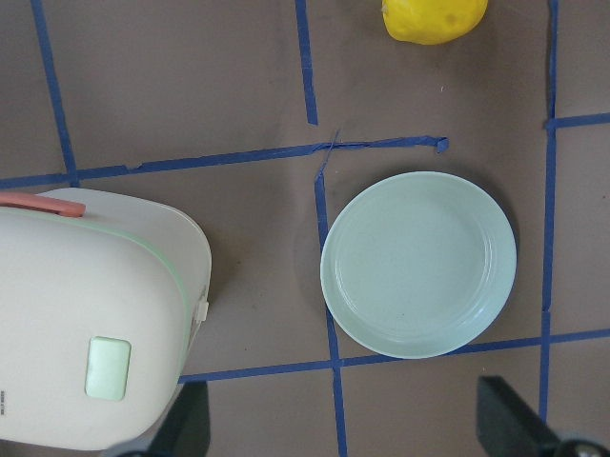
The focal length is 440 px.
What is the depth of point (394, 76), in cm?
42.8
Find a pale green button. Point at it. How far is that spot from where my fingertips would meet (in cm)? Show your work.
Where the fingertips would meet: pixel (340, 391), depth ≈ 16.0 cm
Pale green button: pixel (109, 352), depth ≈ 28.7 cm
Ahead = object depth - fingertip depth = 28.7 - 16.0 = 12.7 cm
Right of the fingertips ≈ -14.2 cm
Down from the fingertips ≈ 2.3 cm
Straight-line distance = √(ahead² + right² + down²) = √(12.7² + (-14.2)² + 2.3²) = 19.2 cm
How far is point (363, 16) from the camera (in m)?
0.415
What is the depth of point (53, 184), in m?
0.443
